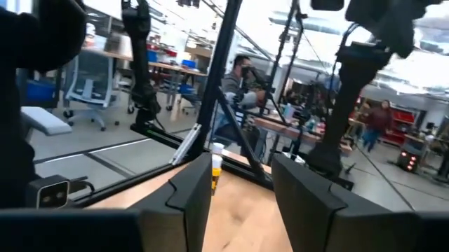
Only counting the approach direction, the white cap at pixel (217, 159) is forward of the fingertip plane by 33 centimetres.
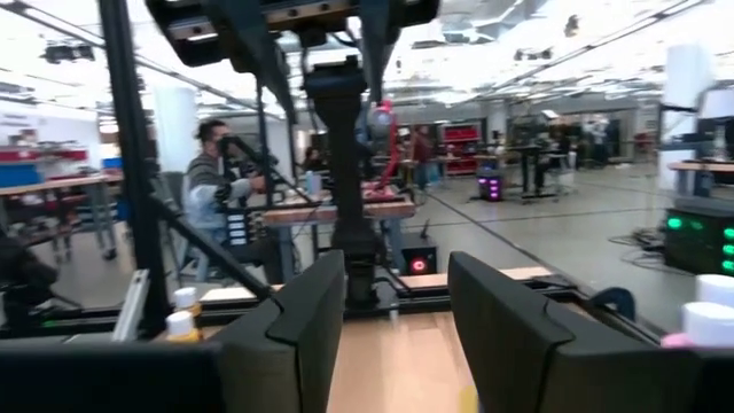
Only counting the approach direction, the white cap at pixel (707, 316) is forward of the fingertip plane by 10 centimetres.
